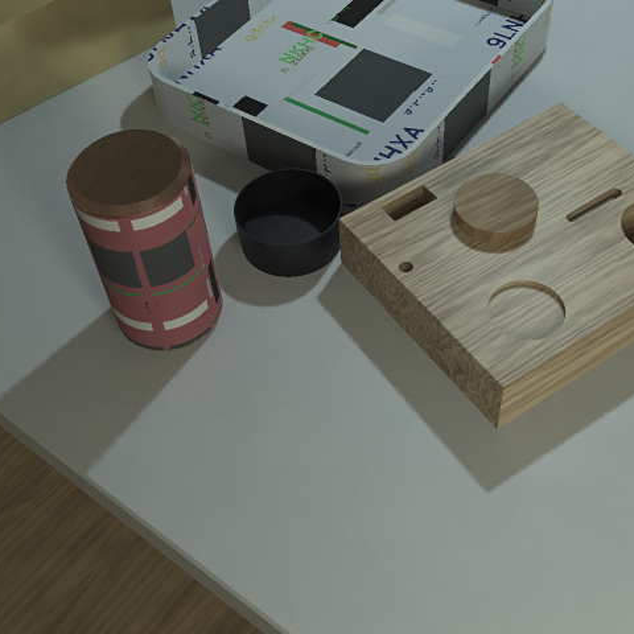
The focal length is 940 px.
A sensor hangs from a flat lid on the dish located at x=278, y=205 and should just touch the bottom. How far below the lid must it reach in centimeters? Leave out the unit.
2.6
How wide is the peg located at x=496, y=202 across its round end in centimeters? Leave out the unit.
4.9
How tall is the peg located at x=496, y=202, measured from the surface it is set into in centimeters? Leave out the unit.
1.0
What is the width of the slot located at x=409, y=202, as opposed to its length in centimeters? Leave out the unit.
1.5
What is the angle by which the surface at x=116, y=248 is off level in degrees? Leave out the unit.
90
